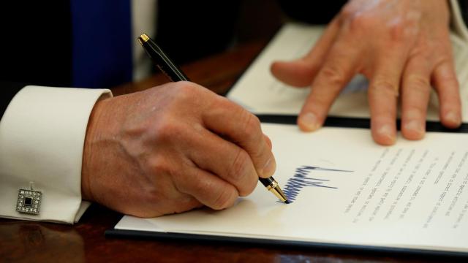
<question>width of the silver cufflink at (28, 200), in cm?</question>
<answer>Around 1.3 centimetres.</answer>
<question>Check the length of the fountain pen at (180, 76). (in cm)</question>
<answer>Around 12.9 centimetres.</answer>
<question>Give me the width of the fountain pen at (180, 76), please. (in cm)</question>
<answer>Around 1.0 centimetres.</answer>
